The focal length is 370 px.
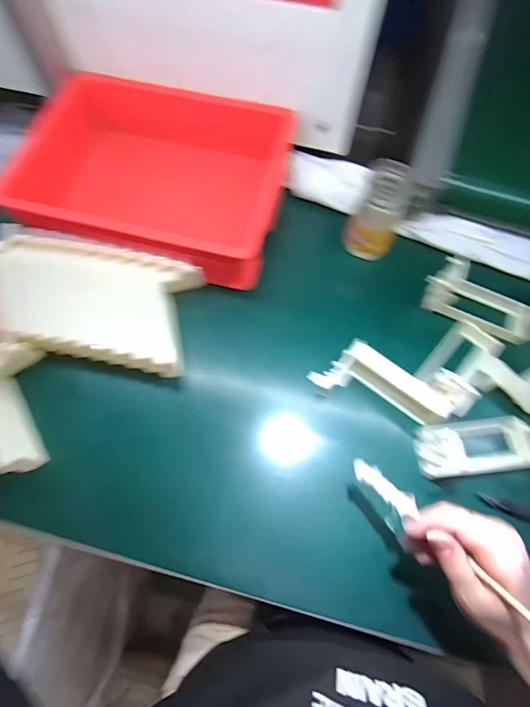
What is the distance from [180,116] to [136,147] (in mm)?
80

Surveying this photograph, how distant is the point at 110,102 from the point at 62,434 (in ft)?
1.524

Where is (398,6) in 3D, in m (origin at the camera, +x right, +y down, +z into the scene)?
(0.622, -1.614, 1.737)

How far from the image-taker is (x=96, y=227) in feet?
1.619

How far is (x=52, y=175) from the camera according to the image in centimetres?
49.9

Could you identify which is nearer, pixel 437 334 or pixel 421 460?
pixel 421 460

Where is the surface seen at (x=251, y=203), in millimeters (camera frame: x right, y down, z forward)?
(-18, -193, 481)

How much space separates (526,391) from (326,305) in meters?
0.281

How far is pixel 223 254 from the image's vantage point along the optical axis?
478 millimetres

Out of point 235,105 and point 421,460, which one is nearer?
point 421,460

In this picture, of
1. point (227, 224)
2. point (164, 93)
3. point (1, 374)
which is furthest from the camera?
point (164, 93)

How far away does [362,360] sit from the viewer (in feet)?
1.448

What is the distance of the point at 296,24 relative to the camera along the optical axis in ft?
1.502

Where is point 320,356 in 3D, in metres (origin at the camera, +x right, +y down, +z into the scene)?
(0.088, 0.004, 0.590)

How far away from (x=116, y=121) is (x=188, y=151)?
0.108 m

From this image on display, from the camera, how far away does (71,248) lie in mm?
486

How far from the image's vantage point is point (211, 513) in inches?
21.51

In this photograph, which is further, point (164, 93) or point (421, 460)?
point (164, 93)

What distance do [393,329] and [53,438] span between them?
1.566ft

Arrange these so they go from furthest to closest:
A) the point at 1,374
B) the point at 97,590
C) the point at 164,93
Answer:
the point at 97,590 → the point at 164,93 → the point at 1,374

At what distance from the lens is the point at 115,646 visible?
644mm

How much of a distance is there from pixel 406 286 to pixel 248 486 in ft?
1.222

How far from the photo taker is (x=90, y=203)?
0.501 m
